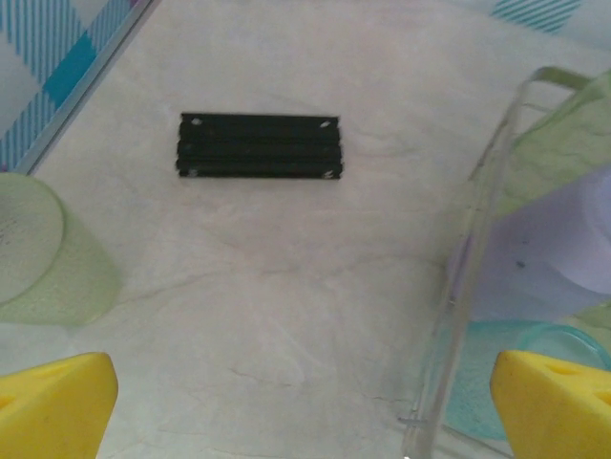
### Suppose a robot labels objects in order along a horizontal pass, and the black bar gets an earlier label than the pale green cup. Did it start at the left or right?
Right

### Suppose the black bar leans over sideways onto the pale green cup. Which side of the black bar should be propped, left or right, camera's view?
Left

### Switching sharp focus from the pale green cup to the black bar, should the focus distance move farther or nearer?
Farther

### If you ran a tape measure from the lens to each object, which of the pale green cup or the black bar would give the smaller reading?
The pale green cup

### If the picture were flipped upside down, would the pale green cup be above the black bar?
Yes

